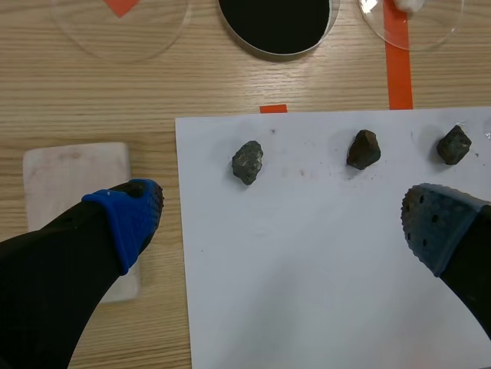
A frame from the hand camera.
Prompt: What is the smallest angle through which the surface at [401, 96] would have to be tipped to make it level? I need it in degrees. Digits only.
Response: 0

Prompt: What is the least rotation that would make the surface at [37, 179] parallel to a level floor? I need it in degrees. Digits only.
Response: 2

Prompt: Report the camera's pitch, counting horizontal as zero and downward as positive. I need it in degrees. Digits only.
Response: 82

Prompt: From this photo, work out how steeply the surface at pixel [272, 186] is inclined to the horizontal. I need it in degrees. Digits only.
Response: 0

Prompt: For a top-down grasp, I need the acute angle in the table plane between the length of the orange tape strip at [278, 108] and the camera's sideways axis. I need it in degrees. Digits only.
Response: 2

